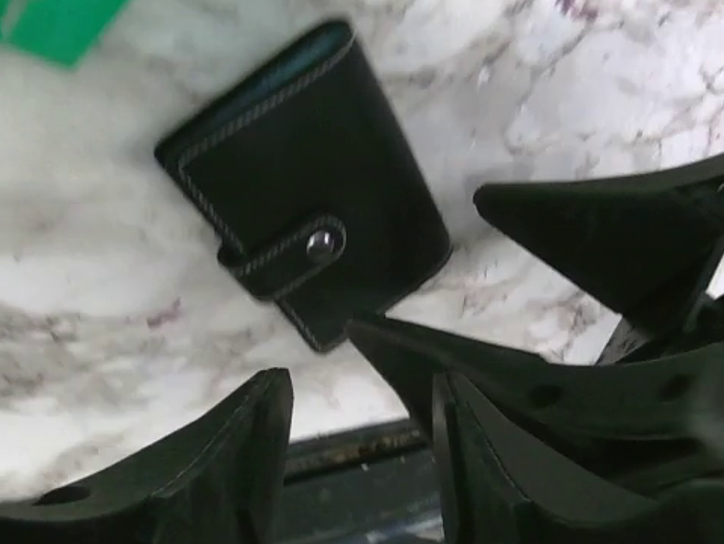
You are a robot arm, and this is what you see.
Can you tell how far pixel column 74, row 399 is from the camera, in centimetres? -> 21.8 cm from the camera.
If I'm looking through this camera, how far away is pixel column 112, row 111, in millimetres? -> Somewhere near 180 mm.
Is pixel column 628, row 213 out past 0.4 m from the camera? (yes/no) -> no
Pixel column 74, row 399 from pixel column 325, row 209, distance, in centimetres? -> It comes to 11.6 cm.
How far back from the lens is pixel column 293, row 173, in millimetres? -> 193 mm from the camera.
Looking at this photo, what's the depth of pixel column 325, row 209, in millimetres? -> Somewhere near 205 mm.
